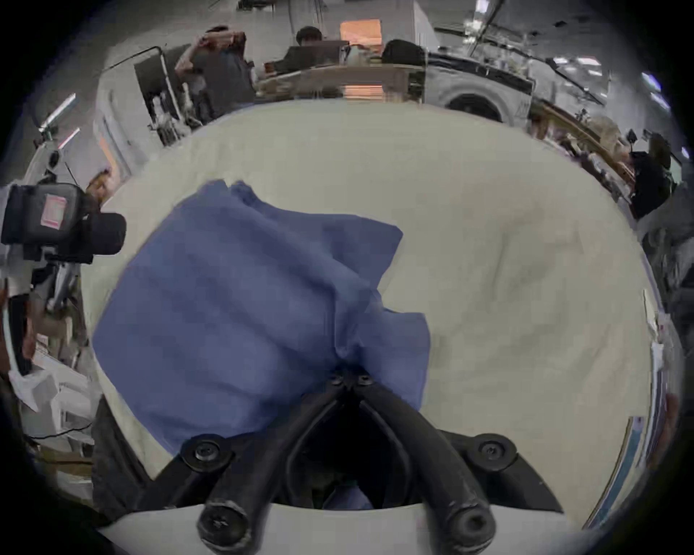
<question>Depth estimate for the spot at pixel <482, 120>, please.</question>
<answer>36.7 cm</answer>
